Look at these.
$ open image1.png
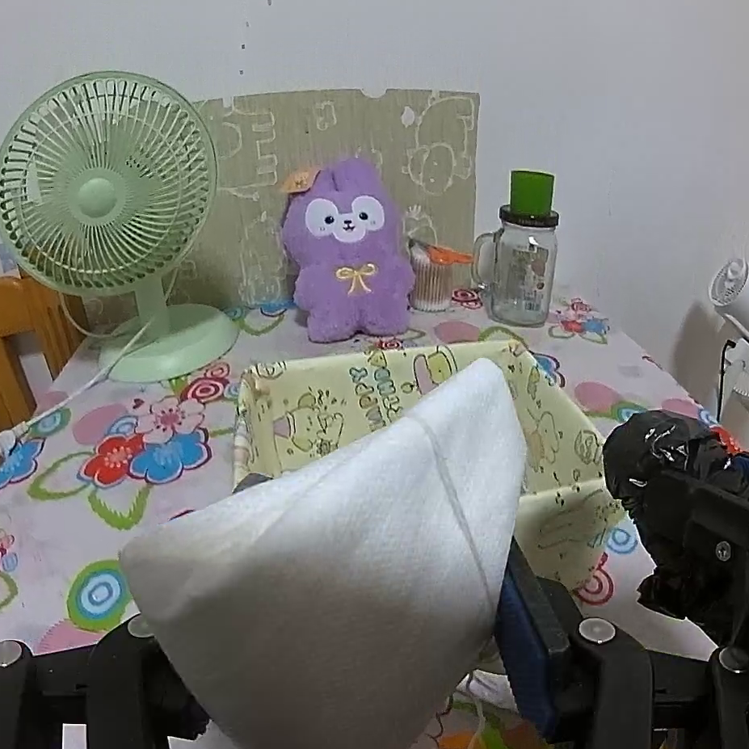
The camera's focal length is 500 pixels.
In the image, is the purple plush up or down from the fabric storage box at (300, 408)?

up

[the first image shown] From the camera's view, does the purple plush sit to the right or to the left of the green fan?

right

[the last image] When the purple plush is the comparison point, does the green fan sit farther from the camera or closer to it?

closer

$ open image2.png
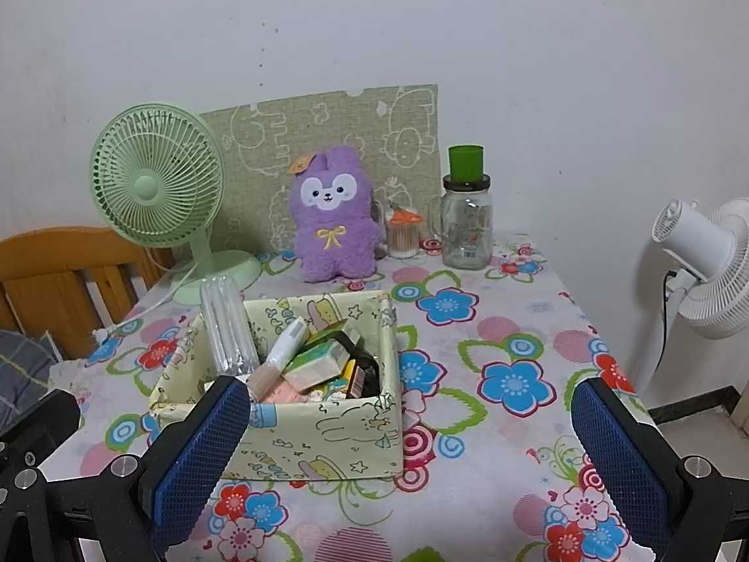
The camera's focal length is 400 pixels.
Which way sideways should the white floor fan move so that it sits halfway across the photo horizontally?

left

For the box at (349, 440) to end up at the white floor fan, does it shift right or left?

right

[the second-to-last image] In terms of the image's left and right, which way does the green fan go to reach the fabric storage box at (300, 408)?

right

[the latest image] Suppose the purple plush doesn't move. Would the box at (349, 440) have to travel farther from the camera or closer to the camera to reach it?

farther

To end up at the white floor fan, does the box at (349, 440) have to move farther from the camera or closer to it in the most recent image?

farther

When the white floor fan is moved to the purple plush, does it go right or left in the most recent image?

left

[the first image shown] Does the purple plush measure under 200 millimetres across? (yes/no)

yes

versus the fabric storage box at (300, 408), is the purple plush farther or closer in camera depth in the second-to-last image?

farther

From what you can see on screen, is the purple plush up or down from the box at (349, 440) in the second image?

up

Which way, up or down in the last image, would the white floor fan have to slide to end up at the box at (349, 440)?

down

